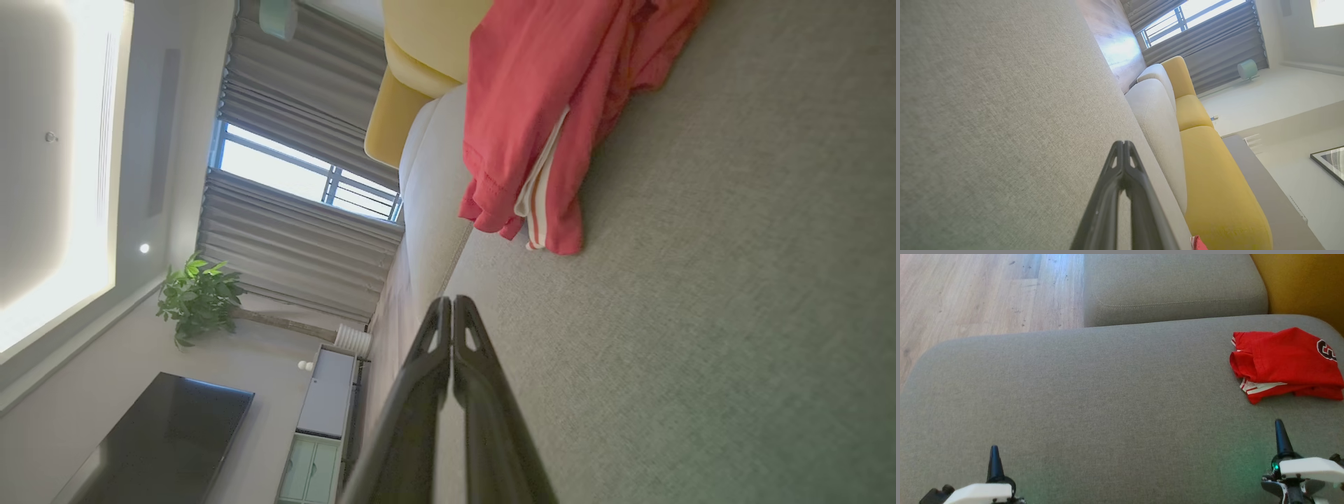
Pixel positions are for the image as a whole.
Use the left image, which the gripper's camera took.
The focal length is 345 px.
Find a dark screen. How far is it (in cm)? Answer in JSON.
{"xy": [167, 441], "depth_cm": 218.0}
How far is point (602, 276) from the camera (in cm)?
18.7
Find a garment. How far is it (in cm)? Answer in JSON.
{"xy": [540, 119], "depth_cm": 18.8}
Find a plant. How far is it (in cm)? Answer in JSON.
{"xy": [200, 297], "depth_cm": 295.6}
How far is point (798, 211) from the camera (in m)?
0.116
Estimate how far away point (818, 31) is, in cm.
12.2
